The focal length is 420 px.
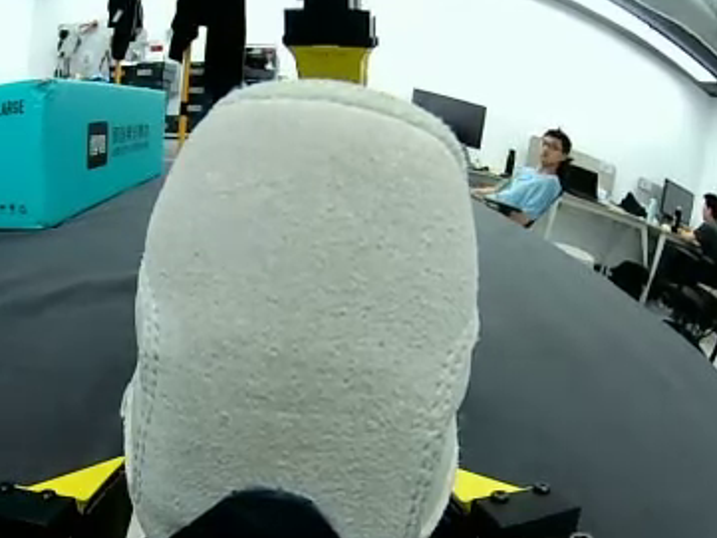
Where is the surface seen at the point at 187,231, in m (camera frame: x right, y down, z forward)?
(-0.027, -0.006, 0.064)

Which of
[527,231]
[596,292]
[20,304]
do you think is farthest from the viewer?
[527,231]

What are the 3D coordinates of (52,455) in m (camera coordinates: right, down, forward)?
(-0.107, 0.067, 0.110)

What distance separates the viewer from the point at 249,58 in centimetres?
252.7

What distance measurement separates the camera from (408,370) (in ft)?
0.213

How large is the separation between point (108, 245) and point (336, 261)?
330 millimetres

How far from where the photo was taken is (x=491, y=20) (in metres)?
2.929

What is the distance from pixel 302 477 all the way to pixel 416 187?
0.050 meters

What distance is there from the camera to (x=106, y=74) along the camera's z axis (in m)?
2.613

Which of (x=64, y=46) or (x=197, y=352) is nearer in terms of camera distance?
(x=197, y=352)

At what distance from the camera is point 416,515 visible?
0.064 m

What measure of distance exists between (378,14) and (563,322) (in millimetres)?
3197

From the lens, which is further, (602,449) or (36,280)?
(36,280)

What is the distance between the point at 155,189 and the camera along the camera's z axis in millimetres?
565

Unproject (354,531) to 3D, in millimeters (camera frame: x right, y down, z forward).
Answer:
(1, 44, 61)

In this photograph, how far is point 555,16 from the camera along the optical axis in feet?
9.719

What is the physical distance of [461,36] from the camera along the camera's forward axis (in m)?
2.947

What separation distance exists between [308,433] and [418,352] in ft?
0.070

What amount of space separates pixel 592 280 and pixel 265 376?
20.82 inches

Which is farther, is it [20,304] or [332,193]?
[20,304]

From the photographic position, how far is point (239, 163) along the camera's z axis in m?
0.065

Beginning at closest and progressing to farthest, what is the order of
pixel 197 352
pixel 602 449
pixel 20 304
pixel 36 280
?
pixel 197 352 < pixel 602 449 < pixel 20 304 < pixel 36 280

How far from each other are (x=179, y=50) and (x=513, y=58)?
8.562 ft
